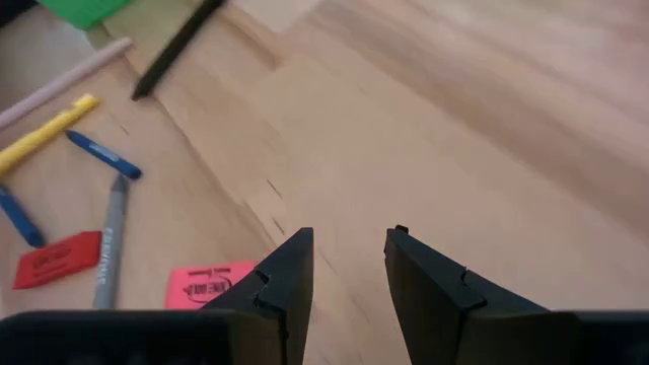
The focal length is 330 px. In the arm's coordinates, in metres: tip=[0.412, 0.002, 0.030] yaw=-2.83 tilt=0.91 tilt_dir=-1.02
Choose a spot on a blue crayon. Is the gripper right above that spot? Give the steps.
Blue crayon: at (129, 170)
Spot straight below the gripper: (373, 269)
Error right in the picture ≈ -0.143 m
Error up in the picture ≈ 0.068 m
Picture right, in the arm's axes = (cos(yaw), sin(yaw)) = (cos(-2.83), sin(-2.83)) = (-0.952, -0.307)
Picture up, in the arm's axes = (-sin(yaw), cos(yaw)) = (0.307, -0.952)
Move = error right · picture right + error up · picture up = -0.143 · (-0.952, -0.307) + 0.068 · (0.307, -0.952) = (0.157, -0.021) m
New position = tip + move = (0.412, 0.002) + (0.157, -0.021) = (0.569, -0.019) m
Length of the move = √(0.157² + (-0.021)²) = 0.158 m
Lined up (within 0.02 m)? 0.158 ≥ 0.02, so no
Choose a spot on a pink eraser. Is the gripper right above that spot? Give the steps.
Pink eraser: at (197, 283)
Spot straight below the gripper: (373, 269)
Error right in the picture ≈ -0.081 m
Error up in the picture ≈ -0.003 m
Picture right, in the arm's axes = (cos(yaw), sin(yaw)) = (cos(-2.83), sin(-2.83)) = (-0.952, -0.307)
Picture up, in the arm's axes = (-sin(yaw), cos(yaw)) = (0.307, -0.952)
Move = error right · picture right + error up · picture up = -0.081 · (-0.952, -0.307) + (-0.003) · (0.307, -0.952) = (0.076, 0.028) m
New position = tip + move = (0.412, 0.002) + (0.076, 0.028) = (0.488, 0.030) m
Length of the move = √(0.076² + 0.028²) = 0.081 m
Lined up (within 0.02 m)? 0.081 ≥ 0.02, so no
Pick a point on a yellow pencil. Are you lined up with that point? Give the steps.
Yellow pencil: at (32, 140)
Spot straight below the gripper: (373, 269)
Error right in the picture ≈ -0.237 m
Error up in the picture ≈ 0.106 m
Picture right, in the arm's axes = (cos(yaw), sin(yaw)) = (cos(-2.83), sin(-2.83)) = (-0.952, -0.307)
Picture up, in the arm's axes = (-sin(yaw), cos(yaw)) = (0.307, -0.952)
Move = error right · picture right + error up · picture up = -0.237 · (-0.952, -0.307) + 0.106 · (0.307, -0.952) = (0.258, -0.028) m
New position = tip + move = (0.412, 0.002) + (0.258, -0.028) = (0.670, -0.026) m
Length of the move = √(0.258² + (-0.028)²) = 0.260 m
Lined up (within 0.02 m)? 0.260 ≥ 0.02, so no
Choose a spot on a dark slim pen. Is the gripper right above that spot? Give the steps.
Dark slim pen: at (178, 42)
Spot straight below the gripper: (373, 269)
Error right in the picture ≈ -0.132 m
Error up in the picture ≈ 0.179 m
Picture right, in the arm's axes = (cos(yaw), sin(yaw)) = (cos(-2.83), sin(-2.83)) = (-0.952, -0.307)
Picture up, in the arm's axes = (-sin(yaw), cos(yaw)) = (0.307, -0.952)
Move = error right · picture right + error up · picture up = -0.132 · (-0.952, -0.307) + 0.179 · (0.307, -0.952) = (0.181, -0.130) m
New position = tip + move = (0.412, 0.002) + (0.181, -0.130) = (0.593, -0.128) m
Length of the move = √(0.181² + (-0.130)²) = 0.223 m
Lined up (within 0.02 m)? 0.223 ≥ 0.02, so no
